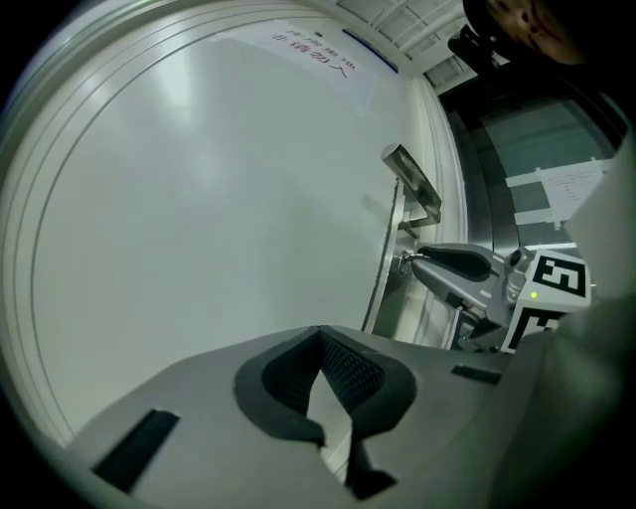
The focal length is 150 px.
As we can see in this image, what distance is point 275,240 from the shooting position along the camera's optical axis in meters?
0.135

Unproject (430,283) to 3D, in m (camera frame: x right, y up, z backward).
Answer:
(0.130, -0.036, -0.150)

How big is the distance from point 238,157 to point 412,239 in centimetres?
25.7

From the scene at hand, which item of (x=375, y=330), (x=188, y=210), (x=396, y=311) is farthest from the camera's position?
(x=396, y=311)

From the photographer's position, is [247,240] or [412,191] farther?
[412,191]

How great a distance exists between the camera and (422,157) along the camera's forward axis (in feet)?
0.955

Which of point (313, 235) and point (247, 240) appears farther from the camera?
point (313, 235)

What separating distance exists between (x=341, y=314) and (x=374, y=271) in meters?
0.071

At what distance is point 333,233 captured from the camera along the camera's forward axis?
0.163 meters

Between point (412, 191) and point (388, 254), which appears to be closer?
point (412, 191)

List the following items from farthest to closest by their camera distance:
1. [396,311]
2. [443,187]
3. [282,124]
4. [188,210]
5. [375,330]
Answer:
[443,187], [396,311], [375,330], [282,124], [188,210]

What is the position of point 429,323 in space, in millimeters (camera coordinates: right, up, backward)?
(182, -117, -202)

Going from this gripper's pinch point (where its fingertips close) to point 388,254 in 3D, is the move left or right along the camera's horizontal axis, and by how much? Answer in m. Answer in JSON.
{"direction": "right", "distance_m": 0.086}

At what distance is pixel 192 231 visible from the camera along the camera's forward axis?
0.334ft

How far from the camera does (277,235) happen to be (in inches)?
5.34

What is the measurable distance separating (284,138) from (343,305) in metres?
0.200

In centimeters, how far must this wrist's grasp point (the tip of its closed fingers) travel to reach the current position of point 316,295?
4.4

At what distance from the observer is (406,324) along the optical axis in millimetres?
204

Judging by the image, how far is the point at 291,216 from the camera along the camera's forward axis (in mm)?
142

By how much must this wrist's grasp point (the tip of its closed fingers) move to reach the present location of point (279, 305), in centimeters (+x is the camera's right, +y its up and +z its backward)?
(-4.5, 0.4, -2.4)

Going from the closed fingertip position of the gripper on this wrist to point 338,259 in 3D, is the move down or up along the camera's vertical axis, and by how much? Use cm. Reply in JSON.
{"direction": "up", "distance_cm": 4.6}

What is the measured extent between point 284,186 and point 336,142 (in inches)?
4.08

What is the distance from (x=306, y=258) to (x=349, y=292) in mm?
67

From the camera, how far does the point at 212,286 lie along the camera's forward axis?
4.25 inches

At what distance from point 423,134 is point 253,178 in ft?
1.591

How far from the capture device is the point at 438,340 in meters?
0.208

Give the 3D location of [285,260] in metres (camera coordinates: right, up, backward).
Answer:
(-0.032, -0.007, -0.138)
